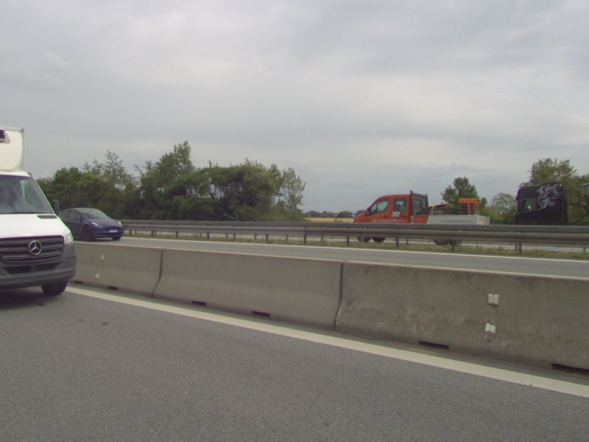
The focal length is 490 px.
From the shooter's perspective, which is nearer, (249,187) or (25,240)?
(25,240)

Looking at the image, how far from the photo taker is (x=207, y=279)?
7618 mm

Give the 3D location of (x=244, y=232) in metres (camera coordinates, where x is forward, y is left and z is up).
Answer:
(22.65, 2.35, -0.53)

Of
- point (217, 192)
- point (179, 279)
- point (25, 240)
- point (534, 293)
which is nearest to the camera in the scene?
point (534, 293)

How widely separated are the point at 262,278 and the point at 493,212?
686 inches

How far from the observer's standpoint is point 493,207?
22.3m

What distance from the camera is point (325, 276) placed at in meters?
6.48

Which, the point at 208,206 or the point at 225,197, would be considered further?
the point at 208,206

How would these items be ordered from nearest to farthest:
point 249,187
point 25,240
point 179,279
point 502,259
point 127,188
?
point 179,279 → point 25,240 → point 502,259 → point 249,187 → point 127,188

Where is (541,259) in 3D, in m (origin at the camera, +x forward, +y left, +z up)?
(15.31, -6.93, -1.06)

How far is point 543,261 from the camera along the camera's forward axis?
1483 centimetres

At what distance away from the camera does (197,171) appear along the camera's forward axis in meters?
75.7

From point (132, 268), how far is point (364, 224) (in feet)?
49.0

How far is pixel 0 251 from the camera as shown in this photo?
26.3ft

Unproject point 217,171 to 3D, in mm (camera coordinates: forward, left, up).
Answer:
(62305, 9948, 6189)

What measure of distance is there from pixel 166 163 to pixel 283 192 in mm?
17199

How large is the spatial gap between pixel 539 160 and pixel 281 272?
68.2 meters

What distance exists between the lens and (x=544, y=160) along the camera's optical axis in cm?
6712

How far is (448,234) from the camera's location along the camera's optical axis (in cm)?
1775

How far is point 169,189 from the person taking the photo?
63.1 m

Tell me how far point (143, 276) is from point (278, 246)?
12.3 metres

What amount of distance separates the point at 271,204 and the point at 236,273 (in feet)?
171

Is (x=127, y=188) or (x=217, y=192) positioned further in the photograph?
(x=127, y=188)
